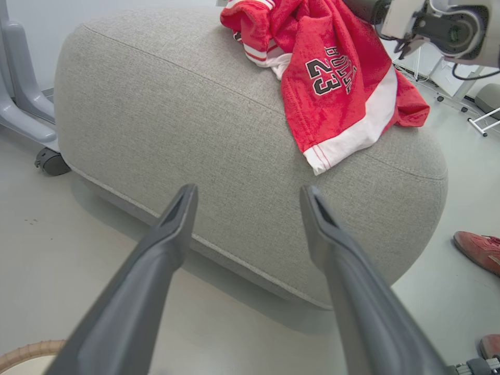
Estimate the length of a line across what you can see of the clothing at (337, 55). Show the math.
Physical span: about 12.1 cm
Edges: (281, 91), (375, 32)
Span in pixels = sqrt((375 - 281)^2 + (91 - 32)^2) = 111 px
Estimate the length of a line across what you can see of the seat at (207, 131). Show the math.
Physical span: about 51.7 cm
Edges: (60, 52), (425, 248)
Span in pixels = sqrt((425 - 60)^2 + (248 - 52)^2) = 414 px
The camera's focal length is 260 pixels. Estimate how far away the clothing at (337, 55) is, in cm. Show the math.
Depth = focal length * physical span / span in pixels = 260 * 12.1 / 111 = 28.3 cm
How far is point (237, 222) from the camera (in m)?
0.32
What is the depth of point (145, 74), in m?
0.29
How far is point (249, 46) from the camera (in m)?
0.29
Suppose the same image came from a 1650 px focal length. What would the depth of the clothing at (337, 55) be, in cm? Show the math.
Depth = focal length * physical span / span in pixels = 1650 * 12.1 / 111 = 179.9 cm
